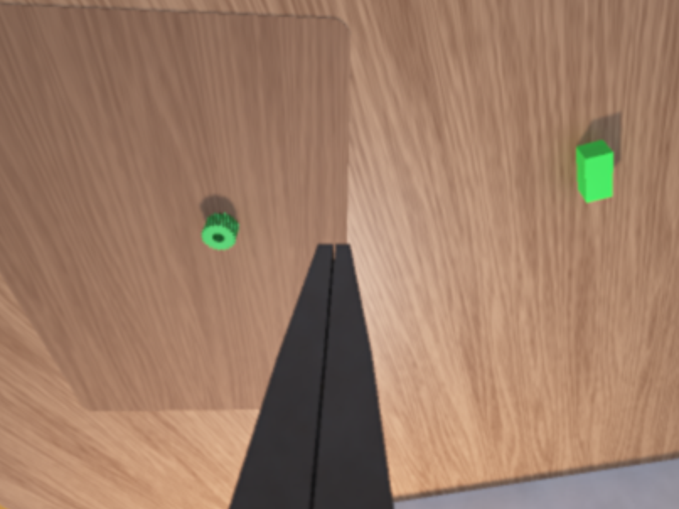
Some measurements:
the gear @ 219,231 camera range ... 435 millimetres.
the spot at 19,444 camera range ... 756 millimetres.
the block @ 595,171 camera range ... 376 millimetres.
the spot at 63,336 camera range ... 576 millimetres.
